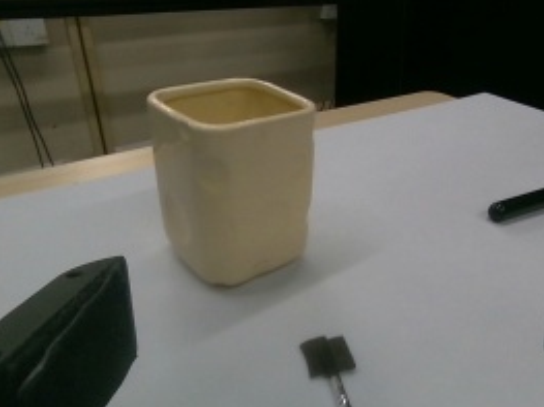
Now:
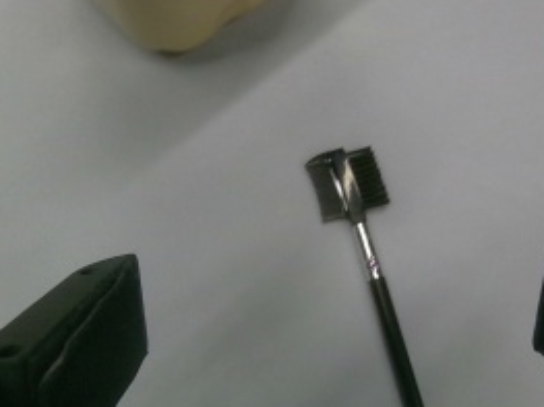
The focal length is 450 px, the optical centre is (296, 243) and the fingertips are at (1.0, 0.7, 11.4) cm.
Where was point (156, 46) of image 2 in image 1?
[215, 280]
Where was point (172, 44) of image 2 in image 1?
[224, 279]
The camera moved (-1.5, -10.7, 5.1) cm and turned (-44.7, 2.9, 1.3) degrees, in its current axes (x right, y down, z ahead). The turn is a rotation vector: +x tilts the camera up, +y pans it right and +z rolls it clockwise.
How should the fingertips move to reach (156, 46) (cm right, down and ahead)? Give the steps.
Match in image 1: (215, 280)
Lens distortion: small
With the camera's turn undone = (215, 280) rotated by (44.7, -2.9, -1.3) degrees = (158, -134)
Parallax in y = -134 - 46 = -180 px
Pixels from centre = -134 - 243 = -377 px
Depth = (focal length * move down - pixels from centre * move ahead) / parallax = (450 * (-10.7) - (-377) * 5.1) / (-180) = (-4815 - (-1922.7)) / (-180) = -2892.3 / (-180) = 16.1 cm
Right of the camera = (x - centre x) * depth / focal length = (156 - 296) * 16.1 / 450 = -5.0 cm
Down from the camera = (y - centre y) * depth / focal length = (46 - 243) * 16.1 / 450 = -7.0 cm
From the fingertips = (right, down, depth) - fingertips = (-5.0, -7.0, 16.1) - (1.0, 0.7, 11.4) = (-6.0, -7.7, 4.7) cm
Between the fingers? no
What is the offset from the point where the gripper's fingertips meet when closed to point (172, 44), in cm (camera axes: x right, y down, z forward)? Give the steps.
Match in image 1: (224, 279)
Lens distortion: small
With the camera's turn undone = (224, 279) rotated by (44.7, -2.9, -1.3) degrees = (169, -136)
Parallax in y = -136 - 44 = -180 px
Pixels from centre = -136 - 243 = -379 px
Depth = (focal length * move down - pixels from centre * move ahead) / parallax = (450 * (-10.7) - (-379) * 5.1) / (-180) = (-4815 - (-1932.9)) / (-180) = -2882.1 / (-180) = 16.0 cm
Right of the camera = (x - centre x) * depth / focal length = (172 - 296) * 16.0 / 450 = -4.4 cm
Down from the camera = (y - centre y) * depth / focal length = (44 - 243) * 16.0 / 450 = -7.1 cm
From the fingertips = (right, down, depth) - fingertips = (-4.4, -7.1, 16.0) - (1.0, 0.7, 11.4) = (-5.4, -7.8, 4.6) cm
Between the fingers? no
